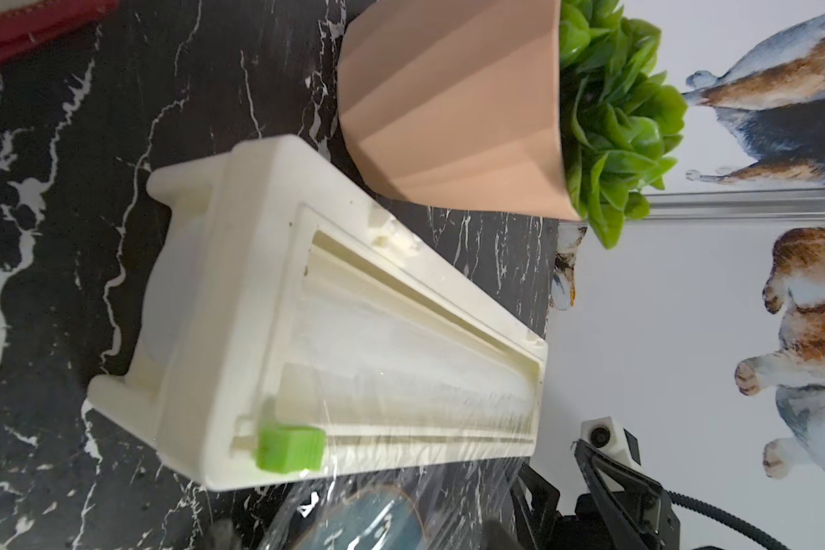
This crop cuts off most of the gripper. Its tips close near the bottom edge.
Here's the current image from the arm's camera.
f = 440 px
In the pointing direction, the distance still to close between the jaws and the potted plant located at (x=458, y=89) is 14.5 centimeters.
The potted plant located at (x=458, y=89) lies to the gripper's right.
